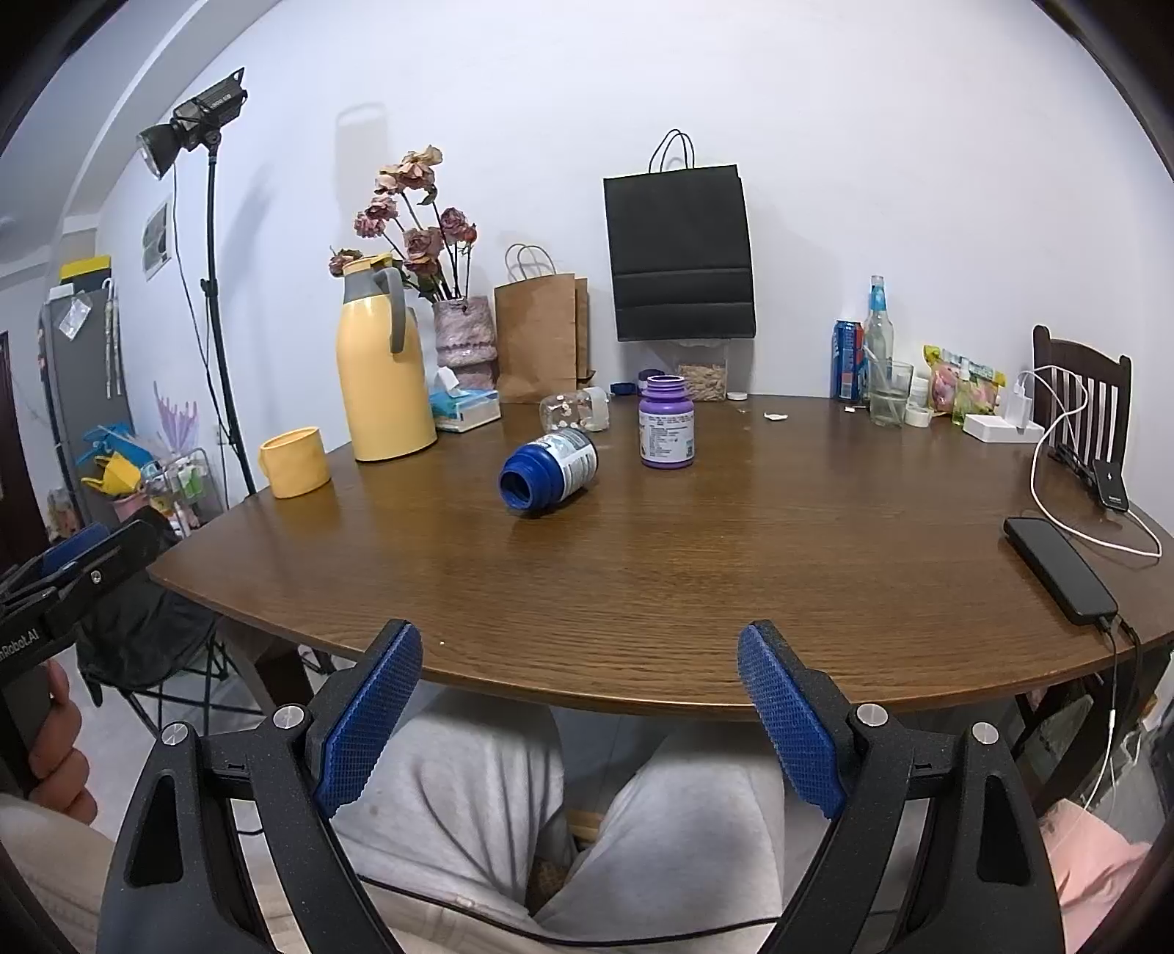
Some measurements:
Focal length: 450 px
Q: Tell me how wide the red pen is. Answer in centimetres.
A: Not in this picture.
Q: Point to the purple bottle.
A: x=666, y=422
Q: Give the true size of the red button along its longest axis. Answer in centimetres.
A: Not found.
